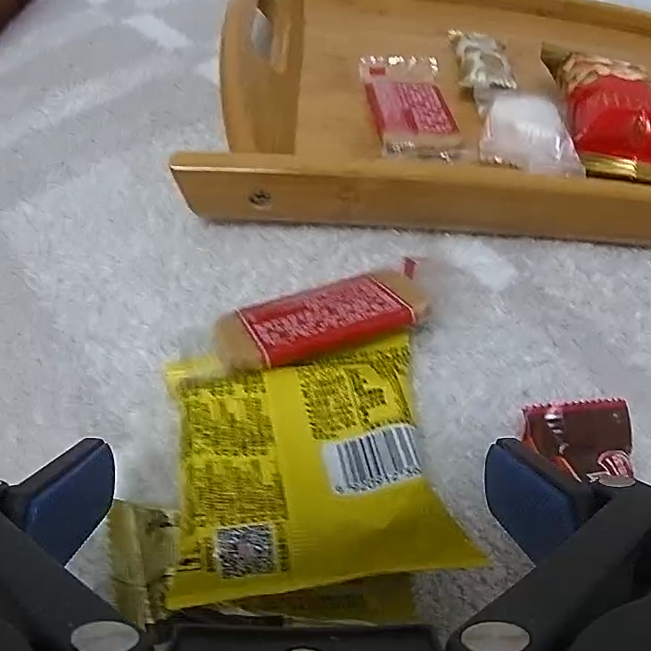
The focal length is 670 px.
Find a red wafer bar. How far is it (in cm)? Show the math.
Location: (325, 321)
Edge pixels: (215, 353), (423, 290)
Span in the image = sqrt((423 - 215)^2 + (353 - 290)^2) = 217 px
Physical span: about 7.0 cm
Depth = focal length * physical span / span in the image = 670 * 7.0 / 217 = 21.6 cm
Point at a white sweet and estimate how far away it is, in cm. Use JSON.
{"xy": [526, 134], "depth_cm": 25.9}
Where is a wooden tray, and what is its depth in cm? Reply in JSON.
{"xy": [531, 223], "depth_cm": 24.2}
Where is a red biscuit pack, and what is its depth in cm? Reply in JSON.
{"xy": [410, 116], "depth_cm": 28.0}
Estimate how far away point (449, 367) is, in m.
0.21
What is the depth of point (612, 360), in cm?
21.0
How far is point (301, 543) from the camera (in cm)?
14.2
